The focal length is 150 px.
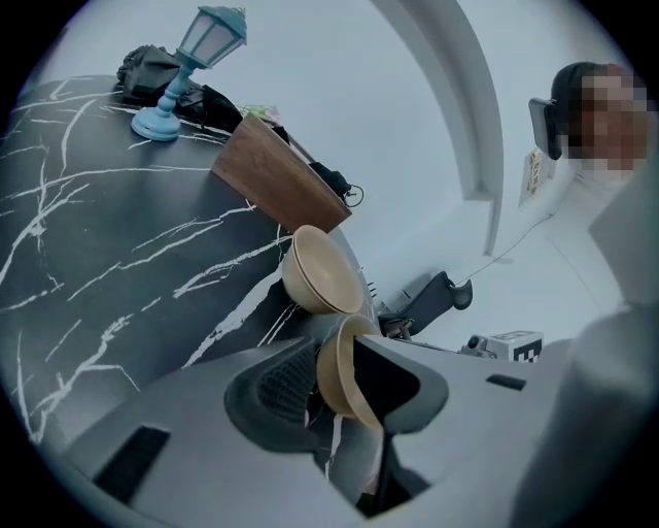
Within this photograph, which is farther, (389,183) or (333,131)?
(389,183)

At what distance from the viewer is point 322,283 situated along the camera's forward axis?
0.715 feet

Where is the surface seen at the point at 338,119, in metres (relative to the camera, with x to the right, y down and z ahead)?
(0.023, -0.456, 0.392)

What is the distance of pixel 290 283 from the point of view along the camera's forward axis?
0.149 m

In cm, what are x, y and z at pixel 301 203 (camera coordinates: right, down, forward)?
(-4.3, -8.3, 21.3)

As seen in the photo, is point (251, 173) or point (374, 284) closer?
point (251, 173)

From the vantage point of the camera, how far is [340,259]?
0.752 ft

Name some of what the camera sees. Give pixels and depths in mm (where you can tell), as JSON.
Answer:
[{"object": "brown box", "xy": [278, 176], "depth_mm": 184}, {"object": "blue lantern-shaped lamp", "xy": [184, 73]}]

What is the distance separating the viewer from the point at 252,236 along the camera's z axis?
0.568 feet

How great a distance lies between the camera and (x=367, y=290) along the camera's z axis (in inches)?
15.11

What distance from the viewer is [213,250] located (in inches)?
4.84

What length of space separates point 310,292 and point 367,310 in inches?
8.45

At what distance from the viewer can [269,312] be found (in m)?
0.138

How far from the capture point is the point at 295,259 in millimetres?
141

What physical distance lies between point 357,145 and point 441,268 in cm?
103.8

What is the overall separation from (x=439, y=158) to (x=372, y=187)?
1.117 ft

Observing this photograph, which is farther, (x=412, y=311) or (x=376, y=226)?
(x=412, y=311)

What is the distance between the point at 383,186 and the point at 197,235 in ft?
2.171
